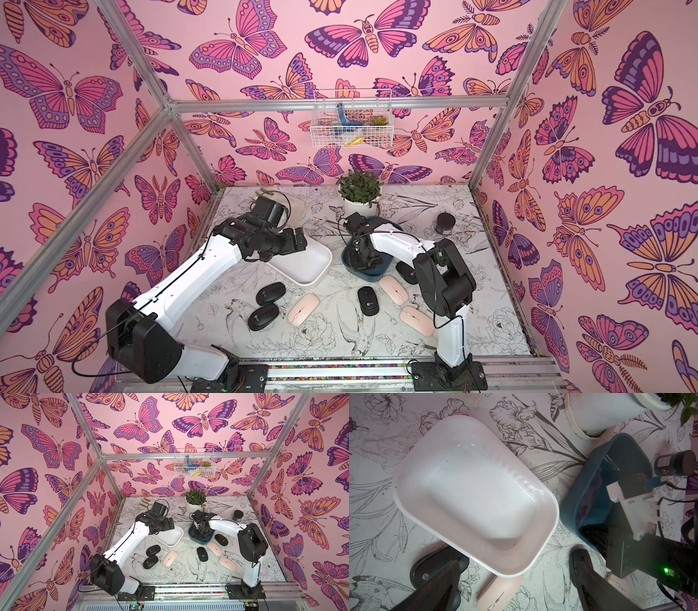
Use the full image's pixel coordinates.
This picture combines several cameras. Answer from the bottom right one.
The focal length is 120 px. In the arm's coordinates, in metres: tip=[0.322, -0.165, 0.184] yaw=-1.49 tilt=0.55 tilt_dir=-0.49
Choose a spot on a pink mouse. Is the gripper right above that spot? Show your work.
Pink mouse: at (500, 592)
Spot straight below the gripper: (493, 524)
Gap right in the image ~ 0.011 m
Gap up in the image ~ -0.126 m
Image right, in the arm's axes = (cos(yaw), sin(yaw)) = (cos(-1.49), sin(-1.49)) = (0.081, -0.997)
Image up, in the arm's axes = (-sin(yaw), cos(yaw)) = (0.997, 0.081)
Move = gap right * image right + gap up * image up = 0.011 * (0.081, -0.997) + (-0.126) * (0.997, 0.081) = (-0.125, -0.021) m
Target = tip + move = (0.322, -0.165) + (-0.125, -0.021) = (0.197, -0.186) m
Length of the move = sqrt((-0.125)**2 + (-0.021)**2) = 0.127 m
Lined up (within 0.02 m)? 0.127 >= 0.02, so no
